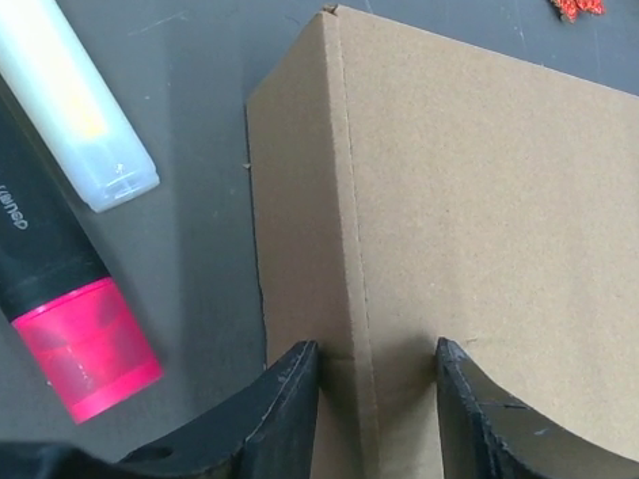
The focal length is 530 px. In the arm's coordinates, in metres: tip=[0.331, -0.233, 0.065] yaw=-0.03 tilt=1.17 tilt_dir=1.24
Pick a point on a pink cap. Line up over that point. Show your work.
Pink cap: at (90, 350)
Where the gripper would land: (375, 354)
Error right in the picture ≈ -0.068 m
Error up in the picture ≈ 0.001 m
Picture right, in the arm's axes = (cos(yaw), sin(yaw)) = (cos(-0.03), sin(-0.03)) = (1.000, -0.030)
Picture up, in the arm's axes = (-sin(yaw), cos(yaw)) = (0.030, 1.000)
Move = error right × picture right + error up × picture up = -0.068 × (1.000, -0.030) + 0.001 × (0.030, 1.000) = (-0.068, 0.003) m
New position = tip + move = (0.331, -0.233) + (-0.068, 0.003) = (0.263, -0.230) m
Length of the move = √((-0.068)² + 0.003²) = 0.068 m
Lined up before the move (within 0.02 m)? 0.068 ≥ 0.02, so no
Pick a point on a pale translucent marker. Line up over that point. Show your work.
Pale translucent marker: at (46, 68)
Where the gripper would land: (375, 354)
Error right in the picture ≈ -0.086 m
Error up in the picture ≈ 0.078 m
Picture right, in the arm's axes = (cos(yaw), sin(yaw)) = (cos(-0.03), sin(-0.03)) = (1.000, -0.030)
Picture up, in the arm's axes = (-sin(yaw), cos(yaw)) = (0.030, 1.000)
Move = error right × picture right + error up × picture up = -0.086 × (1.000, -0.030) + 0.078 × (0.030, 1.000) = (-0.084, 0.081) m
New position = tip + move = (0.331, -0.233) + (-0.084, 0.081) = (0.247, -0.152) m
Length of the move = √((-0.084)² + 0.081²) = 0.117 m
Lined up before the move (within 0.02 m)? 0.117 ≥ 0.02, so no
